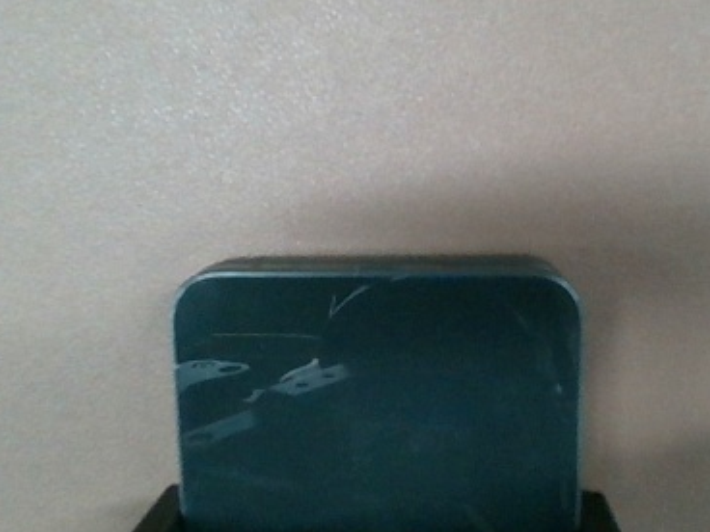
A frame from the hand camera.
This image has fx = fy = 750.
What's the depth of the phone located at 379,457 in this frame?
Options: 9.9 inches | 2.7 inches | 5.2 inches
5.2 inches
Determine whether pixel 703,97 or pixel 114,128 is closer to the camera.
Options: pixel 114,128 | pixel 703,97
pixel 703,97
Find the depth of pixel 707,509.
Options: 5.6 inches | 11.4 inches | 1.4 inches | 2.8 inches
5.6 inches
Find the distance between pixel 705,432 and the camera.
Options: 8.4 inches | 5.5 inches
5.5 inches
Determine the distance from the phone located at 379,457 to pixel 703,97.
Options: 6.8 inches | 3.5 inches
3.5 inches
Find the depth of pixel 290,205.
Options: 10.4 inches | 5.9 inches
5.9 inches
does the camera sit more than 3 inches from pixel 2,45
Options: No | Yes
Yes
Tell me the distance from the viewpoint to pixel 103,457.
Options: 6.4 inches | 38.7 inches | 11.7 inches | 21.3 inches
6.4 inches
